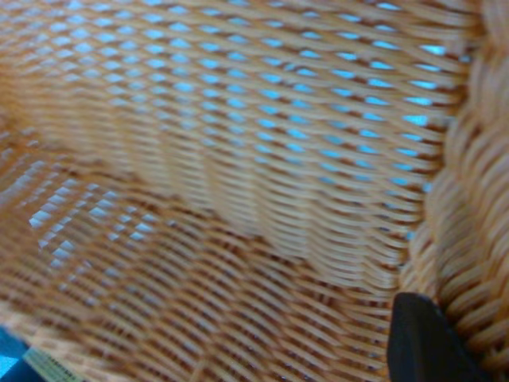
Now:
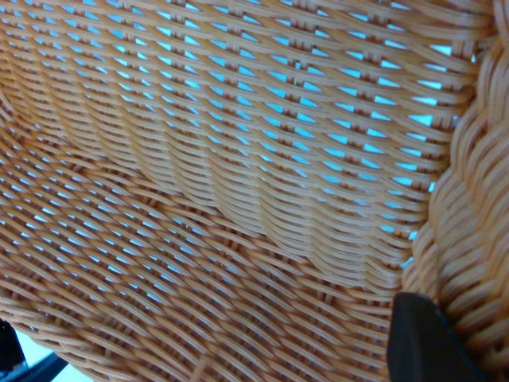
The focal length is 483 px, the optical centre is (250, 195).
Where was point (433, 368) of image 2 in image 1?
on the gripper
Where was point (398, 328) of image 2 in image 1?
on the gripper
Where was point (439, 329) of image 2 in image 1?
on the gripper
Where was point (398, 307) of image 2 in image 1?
on the gripper
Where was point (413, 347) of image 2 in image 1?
on the gripper
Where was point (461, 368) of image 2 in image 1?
on the gripper
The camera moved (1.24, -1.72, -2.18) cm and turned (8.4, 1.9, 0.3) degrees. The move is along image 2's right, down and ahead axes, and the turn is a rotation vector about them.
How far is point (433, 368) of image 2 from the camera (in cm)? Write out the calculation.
Same point in image 1: it moves with the camera, so can't triangulate
Depth ~ 9.0 cm
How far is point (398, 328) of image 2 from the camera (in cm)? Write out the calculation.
Same point in image 1: it moves with the camera, so can't triangulate
Depth ~ 11.5 cm
